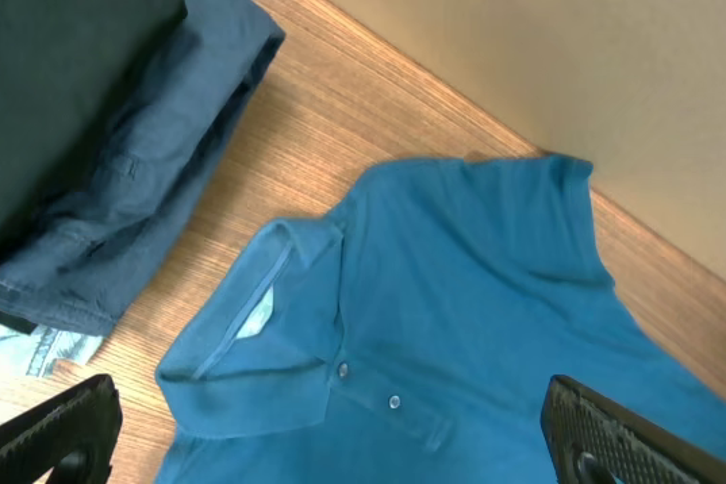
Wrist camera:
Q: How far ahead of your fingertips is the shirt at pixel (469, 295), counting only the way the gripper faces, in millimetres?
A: 295
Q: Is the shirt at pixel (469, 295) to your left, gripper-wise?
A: no
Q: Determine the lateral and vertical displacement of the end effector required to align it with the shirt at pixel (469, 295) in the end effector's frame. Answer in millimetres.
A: right: 134; down: 166
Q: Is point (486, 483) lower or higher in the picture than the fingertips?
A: lower
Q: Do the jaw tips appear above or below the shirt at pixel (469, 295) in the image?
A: below
